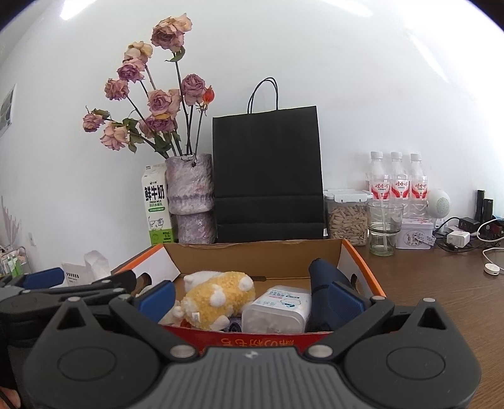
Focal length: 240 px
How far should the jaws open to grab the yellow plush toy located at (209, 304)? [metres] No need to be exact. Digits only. 0.05
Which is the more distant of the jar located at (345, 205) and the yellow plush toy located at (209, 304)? jar
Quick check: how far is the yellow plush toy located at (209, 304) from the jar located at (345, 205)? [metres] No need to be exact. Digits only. 0.39
